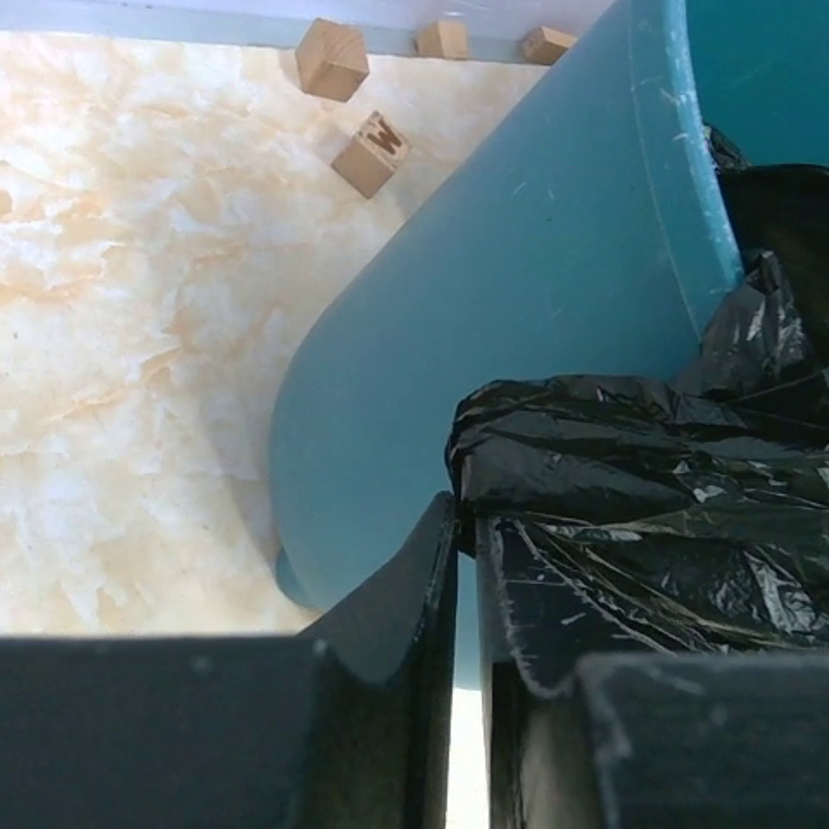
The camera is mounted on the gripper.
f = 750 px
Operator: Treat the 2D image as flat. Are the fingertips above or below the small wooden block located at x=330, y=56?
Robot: below
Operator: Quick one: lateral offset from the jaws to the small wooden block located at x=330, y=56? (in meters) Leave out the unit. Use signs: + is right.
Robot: -0.079
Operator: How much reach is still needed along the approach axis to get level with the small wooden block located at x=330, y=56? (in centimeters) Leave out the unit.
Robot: 34.5
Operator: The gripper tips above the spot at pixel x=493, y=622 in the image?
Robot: yes
